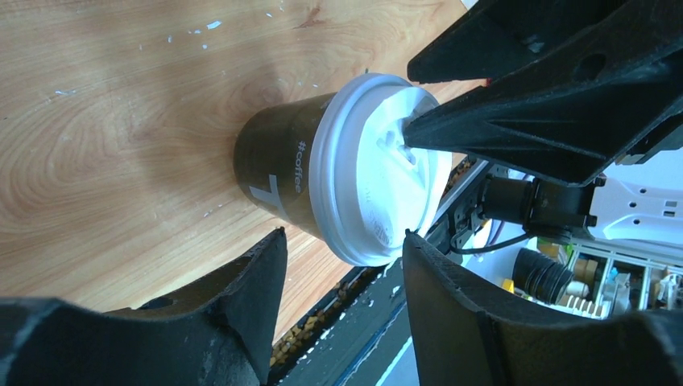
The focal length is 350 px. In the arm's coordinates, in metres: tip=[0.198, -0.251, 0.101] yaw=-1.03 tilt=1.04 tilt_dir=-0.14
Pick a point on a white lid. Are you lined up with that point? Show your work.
White lid: pixel (378, 180)
Spot straight below the gripper: (344, 236)
Error right in the image ≈ 0.010 m
Error up in the image ≈ 0.025 m
Image right, in the arm's axes = (cos(yaw), sin(yaw)) = (cos(-1.03), sin(-1.03)) = (0.515, -0.857)
Image up, in the arm's axes = (-sin(yaw), cos(yaw)) = (0.857, 0.515)
Move = error right × image right + error up × image up = 0.010 × (0.515, -0.857) + 0.025 × (0.857, 0.515) = (0.027, 0.004) m
Goal = tip + move = (0.198, -0.251) + (0.027, 0.004) = (0.225, -0.247) m
Distance to move = √(0.027² + 0.004²) = 0.027 m
Lined up (within 0.02 m)? 0.027 ≥ 0.02, so no
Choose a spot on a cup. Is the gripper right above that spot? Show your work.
Cup: pixel (330, 170)
Spot straight below the gripper: (344, 236)
Error right in the image ≈ -0.012 m
Error up in the image ≈ 0.029 m
Image right, in the arm's axes = (cos(yaw), sin(yaw)) = (cos(-1.03), sin(-1.03)) = (0.515, -0.857)
Image up, in the arm's axes = (-sin(yaw), cos(yaw)) = (0.857, 0.515)
Move = error right × image right + error up × image up = -0.012 × (0.515, -0.857) + 0.029 × (0.857, 0.515) = (0.019, 0.025) m
Goal = tip + move = (0.198, -0.251) + (0.019, 0.025) = (0.217, -0.226) m
Distance to move = √(0.019² + 0.025²) = 0.031 m
Lined up (within 0.02 m)? 0.031 ≥ 0.02, so no
